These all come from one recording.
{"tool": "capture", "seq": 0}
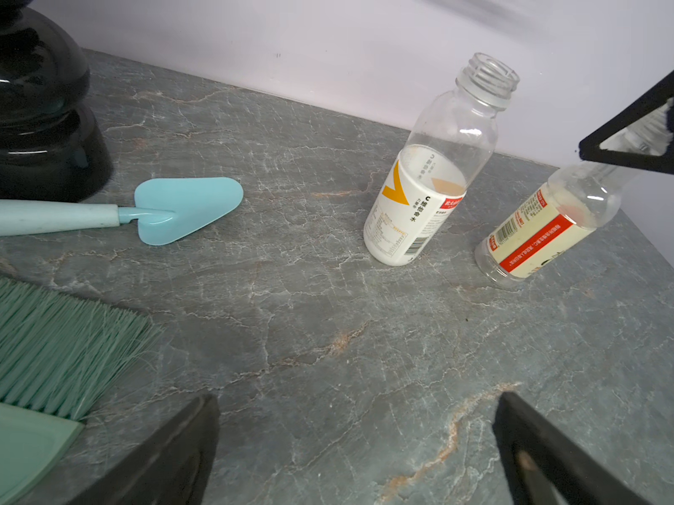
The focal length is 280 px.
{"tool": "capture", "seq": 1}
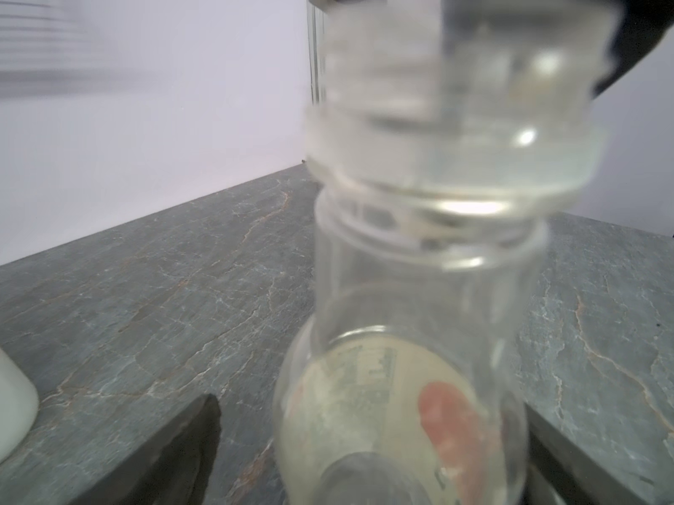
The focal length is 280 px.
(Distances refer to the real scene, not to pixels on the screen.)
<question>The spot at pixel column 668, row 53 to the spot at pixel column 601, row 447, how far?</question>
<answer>19.6 inches</answer>
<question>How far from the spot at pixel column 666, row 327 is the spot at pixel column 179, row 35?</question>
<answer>28.3 inches</answer>
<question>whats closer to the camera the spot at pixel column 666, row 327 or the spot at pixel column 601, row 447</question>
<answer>the spot at pixel column 601, row 447</answer>
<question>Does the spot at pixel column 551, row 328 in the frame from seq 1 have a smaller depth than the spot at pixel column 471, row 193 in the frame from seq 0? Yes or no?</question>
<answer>yes</answer>
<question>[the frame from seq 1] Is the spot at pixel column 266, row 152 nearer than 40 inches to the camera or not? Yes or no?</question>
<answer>yes</answer>
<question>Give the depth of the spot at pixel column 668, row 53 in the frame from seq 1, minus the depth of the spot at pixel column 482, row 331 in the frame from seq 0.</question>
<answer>2.4 inches</answer>
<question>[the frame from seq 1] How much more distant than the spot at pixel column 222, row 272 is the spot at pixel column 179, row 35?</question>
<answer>5.3 inches</answer>
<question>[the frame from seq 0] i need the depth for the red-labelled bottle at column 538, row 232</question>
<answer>11.4 inches</answer>
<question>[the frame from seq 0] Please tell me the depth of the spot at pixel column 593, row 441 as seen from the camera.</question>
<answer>10.1 inches</answer>
